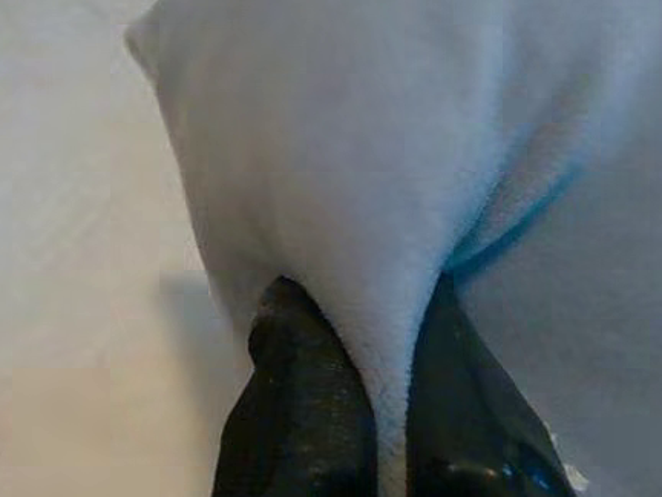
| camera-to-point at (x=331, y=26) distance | 11.0 cm. |
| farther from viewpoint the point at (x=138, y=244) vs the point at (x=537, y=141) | The point at (x=138, y=244). |
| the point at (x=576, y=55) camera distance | 10.2 cm. |
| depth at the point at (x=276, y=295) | 8.2 cm. |
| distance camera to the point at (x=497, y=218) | 9.3 cm. |
